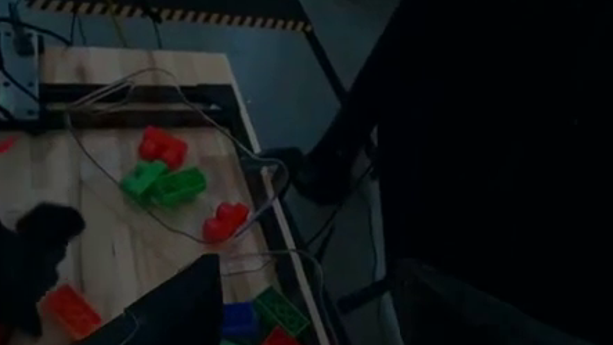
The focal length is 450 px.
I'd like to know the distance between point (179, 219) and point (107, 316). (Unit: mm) 159 millimetres
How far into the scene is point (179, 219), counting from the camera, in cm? 59.8 centimetres
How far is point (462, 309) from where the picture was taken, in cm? 7.9 centimetres
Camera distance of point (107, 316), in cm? 48.5 centimetres
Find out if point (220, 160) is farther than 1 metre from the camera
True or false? false
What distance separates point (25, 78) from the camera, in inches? 24.2 inches
